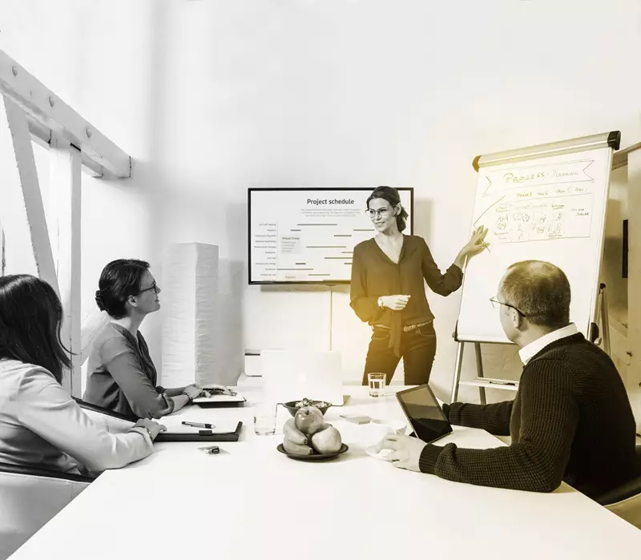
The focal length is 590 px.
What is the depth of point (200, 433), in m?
1.864
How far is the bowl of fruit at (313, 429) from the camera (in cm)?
164.5
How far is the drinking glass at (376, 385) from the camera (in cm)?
264.6
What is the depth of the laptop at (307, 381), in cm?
234.8
